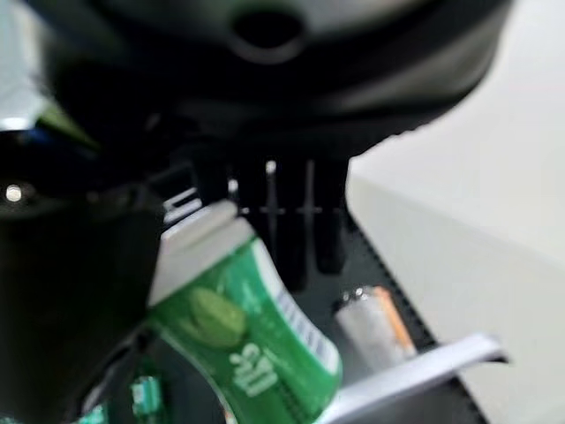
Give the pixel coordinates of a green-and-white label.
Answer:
[243,327]

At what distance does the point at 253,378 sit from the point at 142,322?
0.033 m

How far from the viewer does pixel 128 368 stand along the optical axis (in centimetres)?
7.3

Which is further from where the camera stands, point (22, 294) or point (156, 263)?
point (156, 263)

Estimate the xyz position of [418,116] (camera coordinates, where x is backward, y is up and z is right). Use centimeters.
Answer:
(-6.3, 2.5, 3.2)

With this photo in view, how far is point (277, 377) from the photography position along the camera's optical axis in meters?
0.073

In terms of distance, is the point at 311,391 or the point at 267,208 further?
the point at 267,208

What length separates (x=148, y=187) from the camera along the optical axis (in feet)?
0.198

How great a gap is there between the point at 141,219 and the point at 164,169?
0.018m

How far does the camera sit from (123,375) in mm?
72

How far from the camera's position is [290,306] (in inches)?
3.06

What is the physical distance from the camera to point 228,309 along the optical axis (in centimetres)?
6.9

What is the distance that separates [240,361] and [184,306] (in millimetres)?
21

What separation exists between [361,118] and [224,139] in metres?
0.035

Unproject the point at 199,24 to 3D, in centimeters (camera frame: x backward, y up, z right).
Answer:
(-4.4, 3.2, -1.3)

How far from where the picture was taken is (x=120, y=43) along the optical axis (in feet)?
0.145

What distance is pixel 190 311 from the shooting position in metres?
0.068

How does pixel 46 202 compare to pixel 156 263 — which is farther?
pixel 156 263
